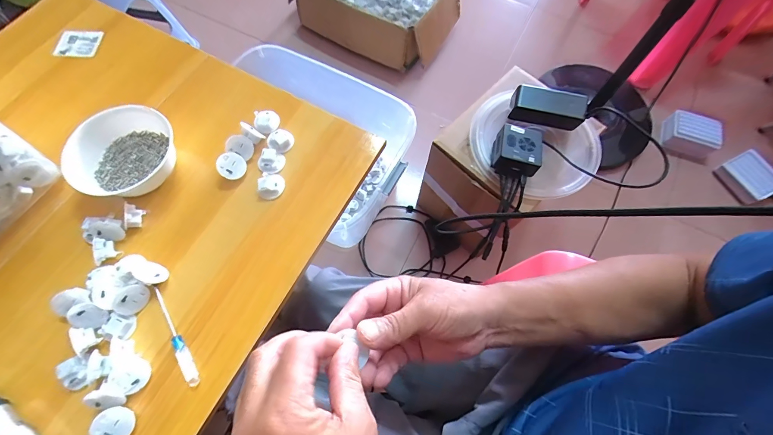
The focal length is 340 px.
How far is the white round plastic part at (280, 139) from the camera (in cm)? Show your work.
Edge pixels: (270, 134), (292, 147)
Real size across the line of sight ≈ 3.4 cm
Size in the image = √((292 - 270)² + (147 - 134)²) = 26 px
Depth = focal length · real size / size in the image = 340 · 3.4 / 26 = 44.5 cm
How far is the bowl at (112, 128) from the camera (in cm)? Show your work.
Edge pixels: (59, 158), (176, 158)
Real size across the line of sight ≈ 14.1 cm
Size in the image = 176 - 59 = 117 px
Depth = focal length · real size / size in the image = 340 · 14.1 / 117 = 41.0 cm
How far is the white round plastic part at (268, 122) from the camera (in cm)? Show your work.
Edge pixels: (253, 122), (280, 122)
Real size across the line of sight ≈ 3.6 cm
Size in the image = 280 - 253 = 27 px
Depth = focal length · real size / size in the image = 340 · 3.6 / 27 = 45.3 cm
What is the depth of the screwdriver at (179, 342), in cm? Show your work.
Edge pixels: (155, 286), (195, 386)
Real size across the line of sight ≈ 11.4 cm
Size in the image = √((195 - 155)² + (386 - 286)²) = 108 px
Depth = focal length · real size / size in the image = 340 · 11.4 / 108 = 35.9 cm
